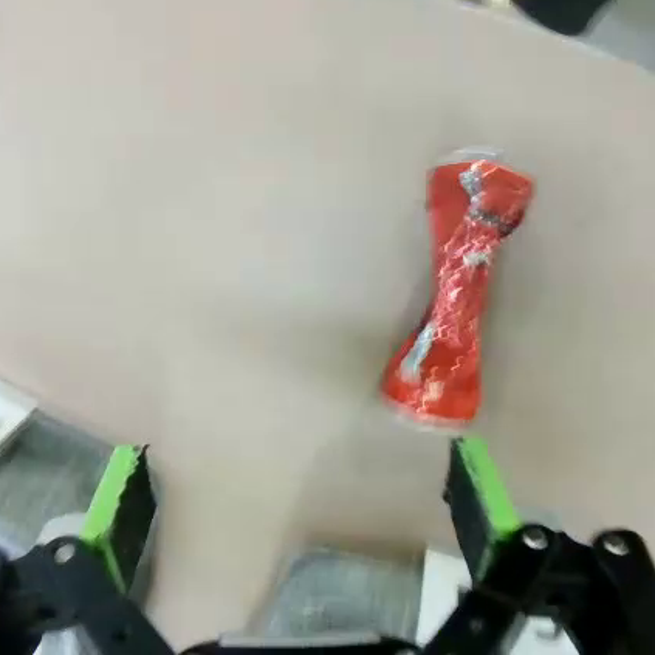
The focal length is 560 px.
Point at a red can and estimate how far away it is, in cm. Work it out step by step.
Location: (459, 301)
Opposite edges: (422, 422), (487, 160)
Size in pixels = sqrt((487 - 422)^2 + (422 - 160)^2) = 270 px
Physical size ≈ 12.0 cm
Depth = focal length * physical size / size in pixels = 560 * 12.0 / 270 = 24.9 cm
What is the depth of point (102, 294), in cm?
32.7
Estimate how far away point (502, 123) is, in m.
0.271
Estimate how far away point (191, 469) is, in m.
0.326
